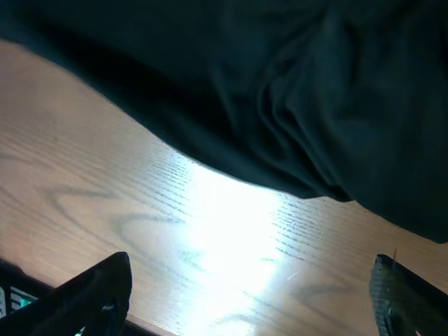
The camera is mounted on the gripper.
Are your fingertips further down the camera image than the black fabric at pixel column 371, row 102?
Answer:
Yes
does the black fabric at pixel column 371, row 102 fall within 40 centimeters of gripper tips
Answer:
Yes
